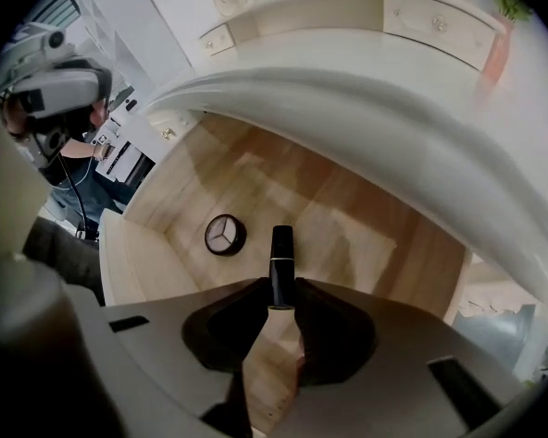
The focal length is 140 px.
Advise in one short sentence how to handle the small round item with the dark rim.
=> Grip it gently by opposite sides of its rim and lift it straight up.
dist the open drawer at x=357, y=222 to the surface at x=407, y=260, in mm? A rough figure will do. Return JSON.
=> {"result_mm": 63}
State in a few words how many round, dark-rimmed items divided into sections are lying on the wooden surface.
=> Just one
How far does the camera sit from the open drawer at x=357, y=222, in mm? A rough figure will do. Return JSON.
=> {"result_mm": 135}
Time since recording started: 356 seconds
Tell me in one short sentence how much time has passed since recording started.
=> 356 seconds have passed since recording started.
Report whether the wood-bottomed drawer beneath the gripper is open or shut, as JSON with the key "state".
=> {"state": "open"}
